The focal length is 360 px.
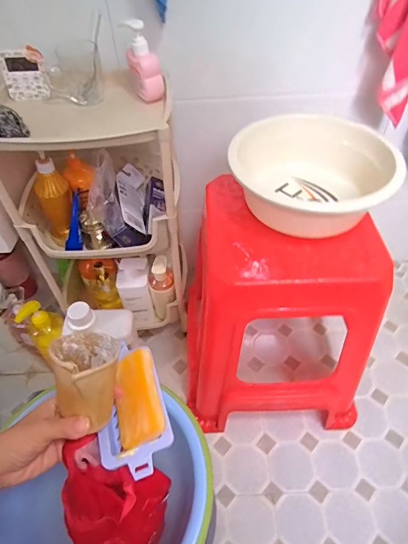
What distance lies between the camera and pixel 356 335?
0.620m

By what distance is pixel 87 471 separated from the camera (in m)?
0.402

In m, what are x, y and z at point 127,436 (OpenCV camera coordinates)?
(-0.084, 0.180, 0.398)

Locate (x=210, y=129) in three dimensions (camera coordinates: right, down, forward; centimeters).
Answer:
(1.5, -33.2, 84.7)

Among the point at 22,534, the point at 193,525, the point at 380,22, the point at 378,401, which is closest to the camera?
the point at 193,525

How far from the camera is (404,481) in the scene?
30.21 inches

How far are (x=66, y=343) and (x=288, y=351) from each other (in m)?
0.700

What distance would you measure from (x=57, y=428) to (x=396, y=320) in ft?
3.091

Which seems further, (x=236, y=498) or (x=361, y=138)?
(x=236, y=498)

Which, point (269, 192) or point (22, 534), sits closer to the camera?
point (22, 534)

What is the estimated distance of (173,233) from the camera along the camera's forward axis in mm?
716

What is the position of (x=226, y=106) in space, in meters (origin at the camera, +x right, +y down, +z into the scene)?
(0.052, -0.372, 0.816)

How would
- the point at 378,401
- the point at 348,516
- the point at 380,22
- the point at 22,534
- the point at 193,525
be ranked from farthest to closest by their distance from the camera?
the point at 378,401, the point at 348,516, the point at 380,22, the point at 22,534, the point at 193,525

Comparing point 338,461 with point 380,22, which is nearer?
point 380,22

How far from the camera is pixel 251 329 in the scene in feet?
3.409

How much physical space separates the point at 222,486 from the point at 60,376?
1.875 ft

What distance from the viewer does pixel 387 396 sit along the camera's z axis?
88.7cm

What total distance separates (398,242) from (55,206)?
1.077 meters

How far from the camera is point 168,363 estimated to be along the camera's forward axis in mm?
965

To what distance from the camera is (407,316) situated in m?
1.017

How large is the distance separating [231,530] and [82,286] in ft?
2.243

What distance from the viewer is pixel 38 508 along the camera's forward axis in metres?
0.562

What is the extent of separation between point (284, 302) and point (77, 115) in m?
0.508
